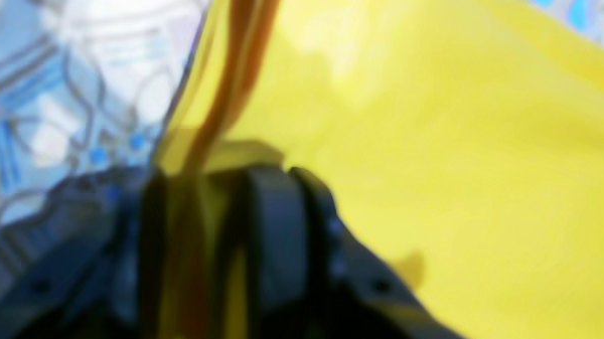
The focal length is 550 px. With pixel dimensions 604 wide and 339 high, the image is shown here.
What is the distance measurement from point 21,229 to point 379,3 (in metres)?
0.09

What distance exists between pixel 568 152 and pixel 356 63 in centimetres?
6.3

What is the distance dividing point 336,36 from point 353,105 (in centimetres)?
1.5

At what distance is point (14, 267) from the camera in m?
0.10

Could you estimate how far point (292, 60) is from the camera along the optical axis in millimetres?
114

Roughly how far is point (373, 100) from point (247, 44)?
0.03m

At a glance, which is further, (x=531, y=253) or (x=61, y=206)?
(x=531, y=253)

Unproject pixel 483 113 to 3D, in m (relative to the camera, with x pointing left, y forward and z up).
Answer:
(-0.041, 0.135, 0.012)

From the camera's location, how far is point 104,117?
110 millimetres

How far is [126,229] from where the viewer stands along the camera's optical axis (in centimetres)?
8.8

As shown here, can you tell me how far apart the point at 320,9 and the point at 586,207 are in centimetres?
9.0

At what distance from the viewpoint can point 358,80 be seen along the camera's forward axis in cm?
12.2

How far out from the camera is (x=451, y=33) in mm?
129

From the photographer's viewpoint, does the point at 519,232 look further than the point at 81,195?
Yes

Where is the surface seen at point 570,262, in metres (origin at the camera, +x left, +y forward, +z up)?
(-0.071, 0.155, -0.025)

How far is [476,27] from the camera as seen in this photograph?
0.437 feet

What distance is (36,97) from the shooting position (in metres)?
0.10

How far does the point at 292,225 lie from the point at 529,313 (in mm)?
94

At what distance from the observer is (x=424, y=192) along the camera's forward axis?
0.439 ft

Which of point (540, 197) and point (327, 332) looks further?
point (540, 197)

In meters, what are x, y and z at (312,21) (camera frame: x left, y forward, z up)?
(-0.001, 0.117, 0.030)
